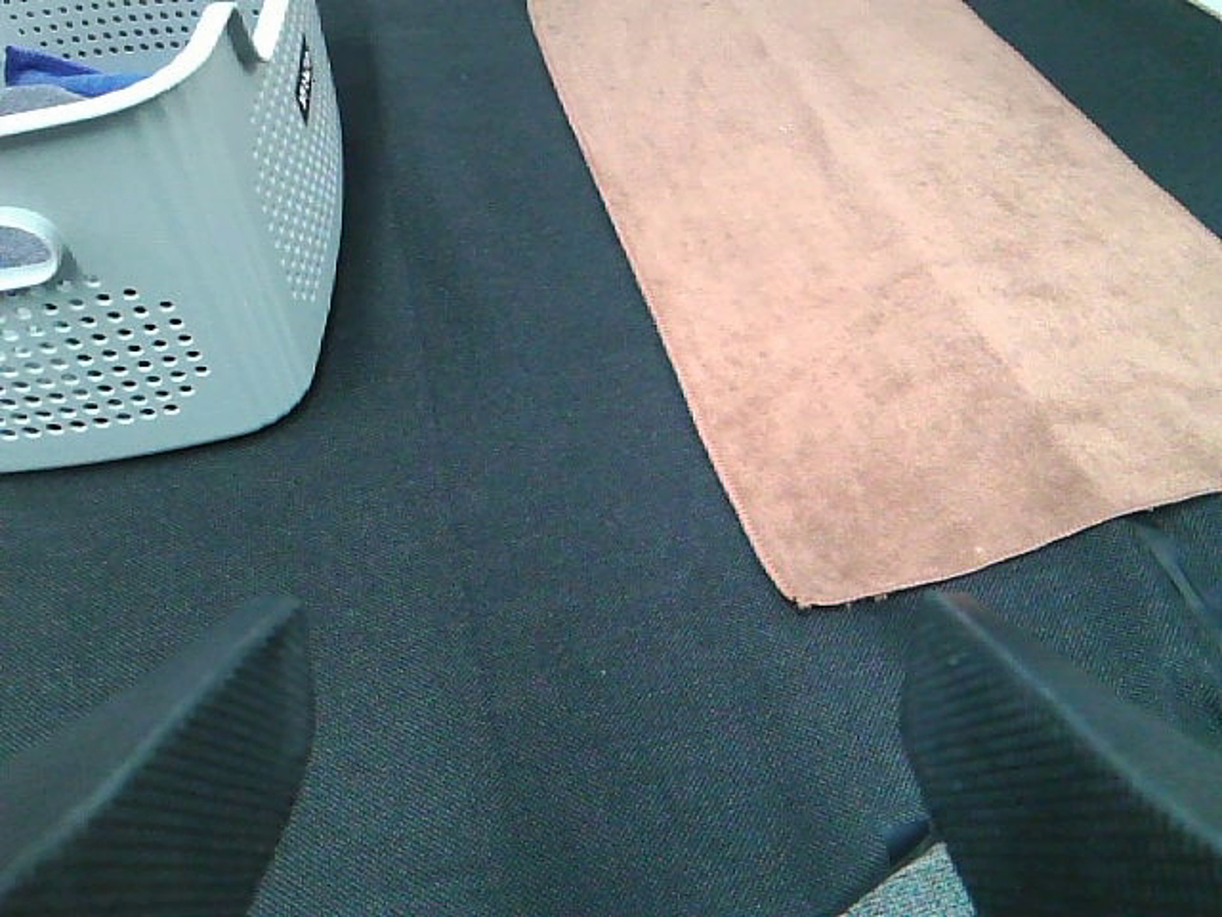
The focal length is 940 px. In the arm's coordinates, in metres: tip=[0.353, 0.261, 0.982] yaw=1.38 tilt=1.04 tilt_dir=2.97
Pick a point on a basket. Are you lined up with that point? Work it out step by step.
Basket: pixel (176, 201)
Spot straight below the gripper: below the image
Offset right in the image: about -0.156 m
Offset up in the image: about 0.226 m
Image right, in the arm's axes = (cos(yaw), sin(yaw)) = (cos(1.38), sin(1.38)) = (0.190, 0.982)
Image up, in the arm's axes = (-sin(yaw), cos(yaw)) = (-0.982, 0.190)
Move = offset right * image right + offset up * image up = -0.156 * (0.190, 0.982) + 0.226 * (-0.982, 0.190) = (-0.252, -0.110) m
New position = tip + move = (0.353, 0.261) + (-0.252, -0.110) = (0.101, 0.151) m
Length of the move = sqrt((-0.252)^2 + (-0.110)^2) = 0.275 m
Lined up (within 0.02 m)? 0.275 >= 0.02, so no
